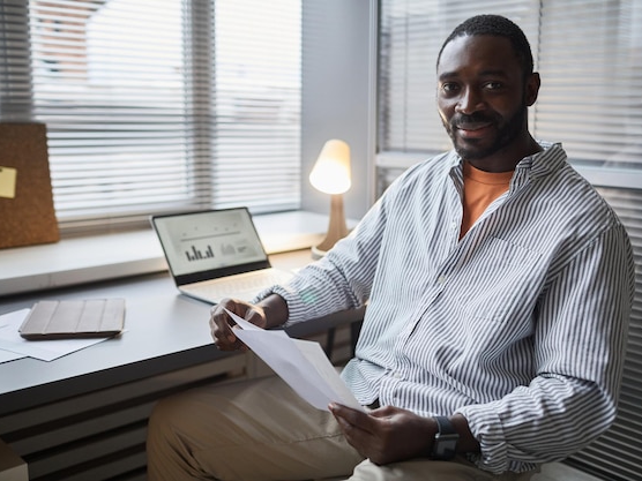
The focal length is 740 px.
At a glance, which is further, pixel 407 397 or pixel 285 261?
pixel 285 261

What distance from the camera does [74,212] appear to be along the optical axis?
2332mm

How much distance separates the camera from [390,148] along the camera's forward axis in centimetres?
242

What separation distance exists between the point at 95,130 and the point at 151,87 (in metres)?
0.25

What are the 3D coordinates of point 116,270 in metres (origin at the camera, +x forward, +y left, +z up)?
(1.97, 0.55, -0.08)

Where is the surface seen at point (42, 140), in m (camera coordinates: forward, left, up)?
(2.13, 0.81, 0.29)

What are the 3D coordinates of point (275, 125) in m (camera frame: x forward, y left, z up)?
(2.80, 0.17, 0.44)

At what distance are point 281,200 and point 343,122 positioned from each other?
0.44m

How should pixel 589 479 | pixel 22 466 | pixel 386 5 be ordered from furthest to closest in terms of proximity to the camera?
pixel 386 5, pixel 589 479, pixel 22 466

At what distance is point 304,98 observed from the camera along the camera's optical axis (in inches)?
110

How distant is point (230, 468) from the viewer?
145cm

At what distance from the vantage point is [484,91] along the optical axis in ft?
4.67

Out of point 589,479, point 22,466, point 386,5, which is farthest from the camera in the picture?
point 386,5

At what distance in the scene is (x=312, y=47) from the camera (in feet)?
8.96

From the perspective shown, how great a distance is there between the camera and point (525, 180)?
4.54ft

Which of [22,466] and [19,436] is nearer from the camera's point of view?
[22,466]

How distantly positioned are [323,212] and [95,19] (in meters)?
1.05

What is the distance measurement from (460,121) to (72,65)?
1334 mm

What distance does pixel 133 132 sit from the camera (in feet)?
7.92

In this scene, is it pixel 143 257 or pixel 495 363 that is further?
pixel 143 257

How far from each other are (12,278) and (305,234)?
3.01 feet

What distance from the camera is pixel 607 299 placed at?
1216mm

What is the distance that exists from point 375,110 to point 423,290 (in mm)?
1094
